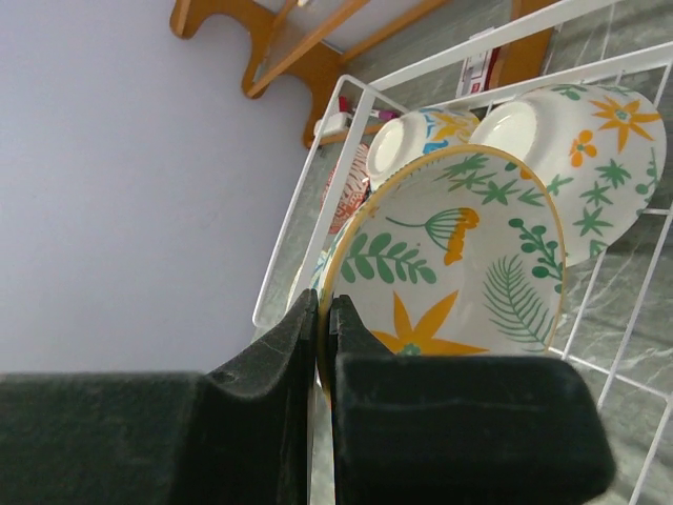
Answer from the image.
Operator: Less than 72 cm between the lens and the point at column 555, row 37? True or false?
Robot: True.
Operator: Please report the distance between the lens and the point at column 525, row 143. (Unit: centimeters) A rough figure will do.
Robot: 22 cm.
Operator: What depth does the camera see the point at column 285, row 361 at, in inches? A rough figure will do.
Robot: 3 in.
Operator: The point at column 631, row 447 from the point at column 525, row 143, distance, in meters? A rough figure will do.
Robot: 0.17 m.
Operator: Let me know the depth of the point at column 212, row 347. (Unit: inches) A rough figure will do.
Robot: 32 in.
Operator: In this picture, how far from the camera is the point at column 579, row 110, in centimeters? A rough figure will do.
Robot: 21 cm.
